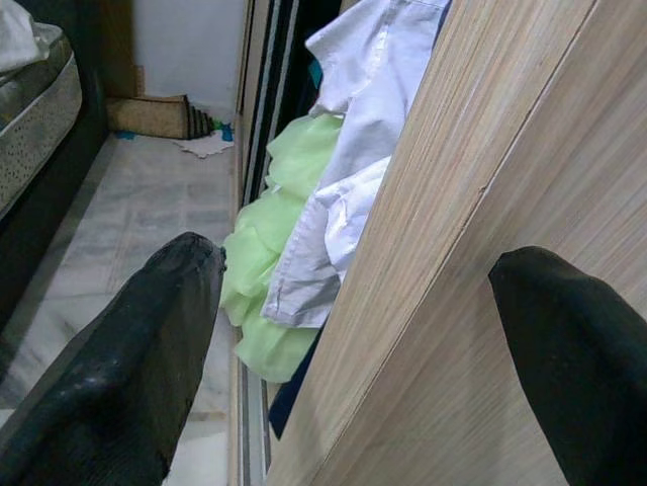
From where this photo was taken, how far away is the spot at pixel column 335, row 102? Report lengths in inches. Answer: Roughly 21.7in from the viewpoint.
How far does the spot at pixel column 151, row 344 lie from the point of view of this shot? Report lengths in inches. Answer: Its depth is about 2.4in.
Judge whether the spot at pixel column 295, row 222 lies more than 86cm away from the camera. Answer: no
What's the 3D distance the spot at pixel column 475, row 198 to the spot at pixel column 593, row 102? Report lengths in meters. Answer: Roughly 0.027m in a straight line.
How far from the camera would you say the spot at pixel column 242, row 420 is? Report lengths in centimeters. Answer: Looks like 77.8cm.
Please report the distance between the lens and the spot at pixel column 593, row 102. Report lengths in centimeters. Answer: It's 7.7cm away.
